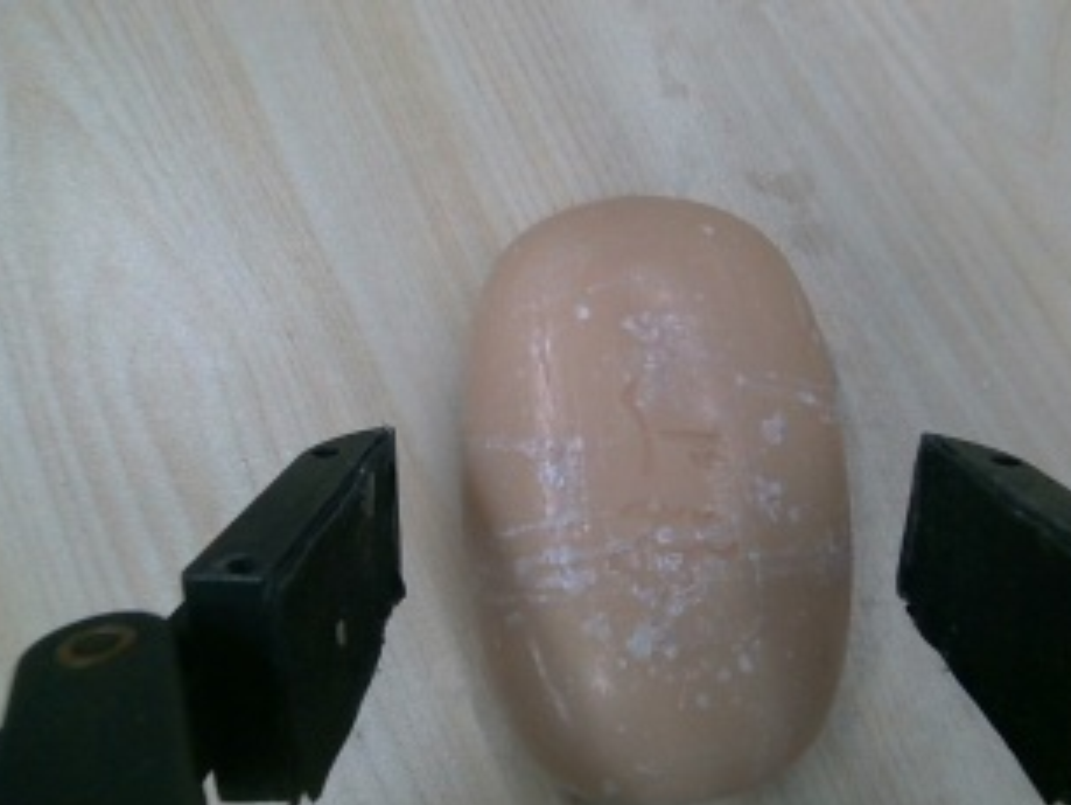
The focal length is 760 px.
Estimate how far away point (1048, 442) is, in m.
0.136
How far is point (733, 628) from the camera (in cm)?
10.6
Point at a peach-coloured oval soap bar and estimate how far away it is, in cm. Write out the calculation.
Location: (656, 509)
Edges: (466, 514), (846, 485)
Apparent size = sqrt((846 - 466)**2 + (514 - 485)**2) = 381 px
Actual size ~ 5.7 cm
Depth = focal length * actual size / apparent size = 760 * 5.7 / 381 = 11.4 cm
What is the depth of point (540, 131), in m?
0.140
